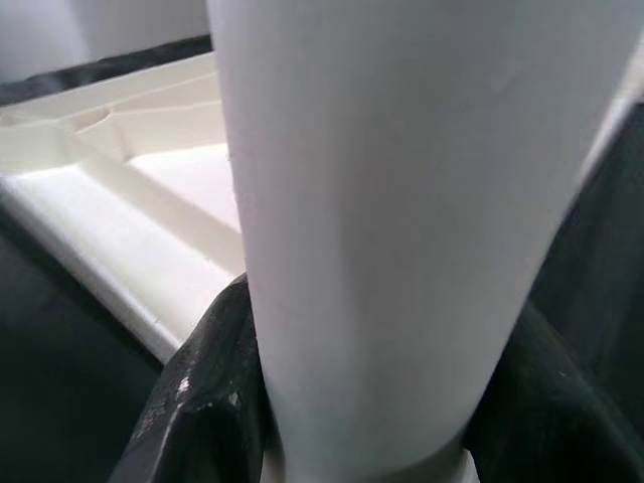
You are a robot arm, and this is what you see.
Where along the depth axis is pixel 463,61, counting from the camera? 4.1 centimetres.
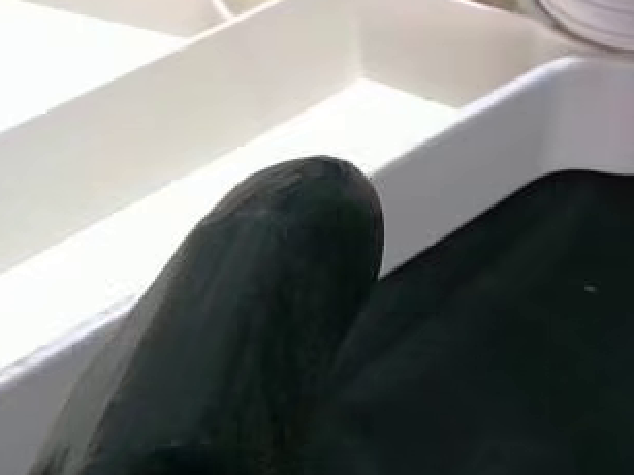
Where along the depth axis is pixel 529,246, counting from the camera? 16.6 centimetres.
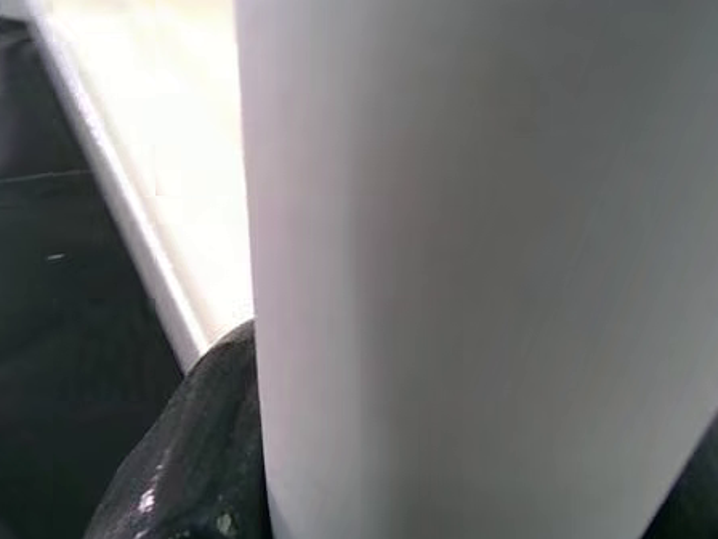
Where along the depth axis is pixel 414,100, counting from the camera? 4.7 centimetres.
